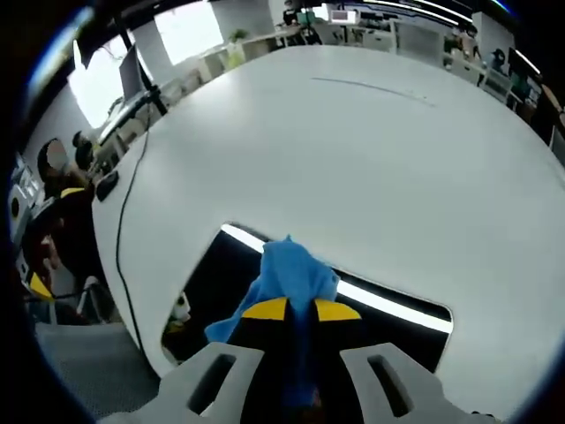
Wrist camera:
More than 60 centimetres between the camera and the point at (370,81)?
No
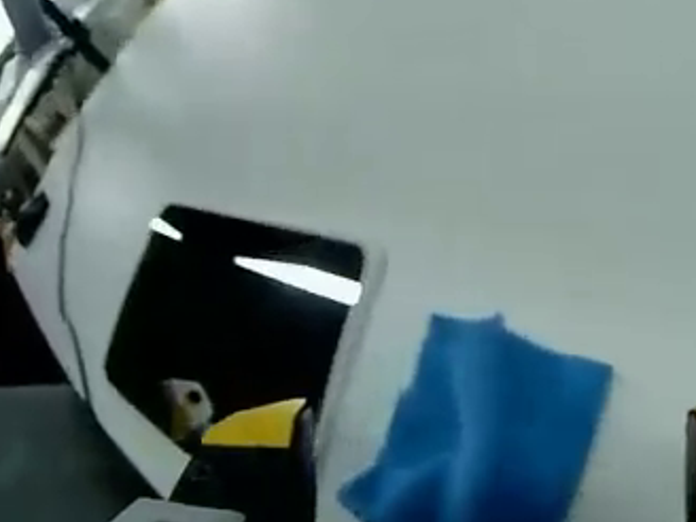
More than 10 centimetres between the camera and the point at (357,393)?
Yes
